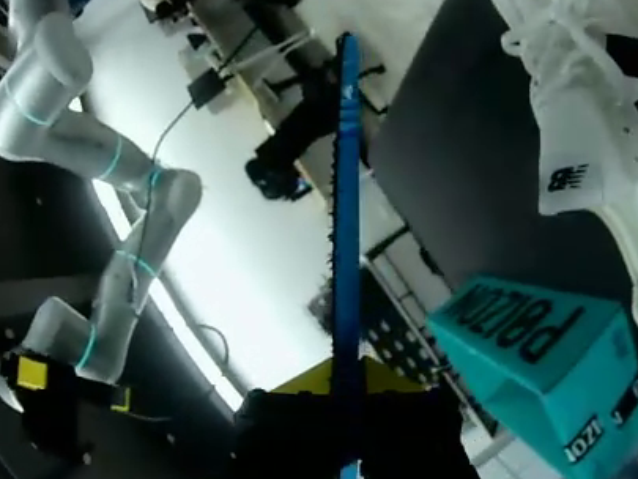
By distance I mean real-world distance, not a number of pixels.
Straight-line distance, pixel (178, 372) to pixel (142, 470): 3.6 feet.
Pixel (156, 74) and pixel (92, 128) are 11.9 feet apart.
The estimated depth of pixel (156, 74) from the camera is 10.5 feet.
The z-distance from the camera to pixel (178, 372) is 9.5 feet.
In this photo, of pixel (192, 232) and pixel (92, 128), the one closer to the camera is pixel (92, 128).
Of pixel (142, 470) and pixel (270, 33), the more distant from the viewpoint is pixel (270, 33).
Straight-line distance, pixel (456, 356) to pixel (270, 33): 12.4 feet.
